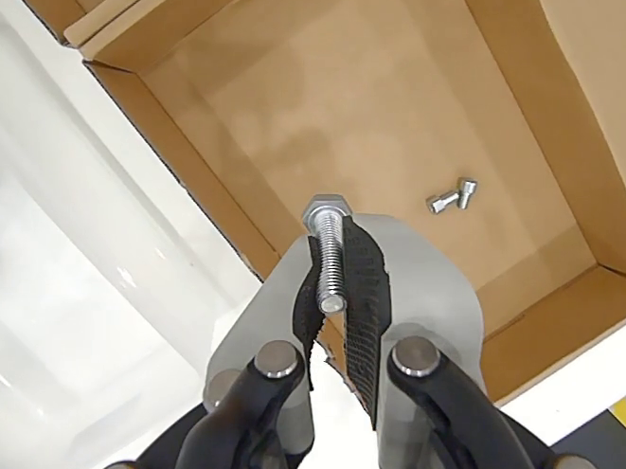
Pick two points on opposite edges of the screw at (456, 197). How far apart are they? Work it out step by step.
True size ≈ 3.7 cm
Endpoints: (433, 213), (476, 184)
Apparent size = √((476 − 433)² + (213 − 184)²) = 52 px
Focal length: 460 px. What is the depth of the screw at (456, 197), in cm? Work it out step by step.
Distance = focal length × true size / apparent size = 460 × 3.7 / 52 = 32.7 cm
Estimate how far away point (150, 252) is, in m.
0.319
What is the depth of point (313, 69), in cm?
29.7
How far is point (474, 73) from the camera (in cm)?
31.0
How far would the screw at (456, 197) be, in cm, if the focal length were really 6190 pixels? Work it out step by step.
Distance = focal length × true size / apparent size = 6190 × 3.7 / 52 = 440.4 cm
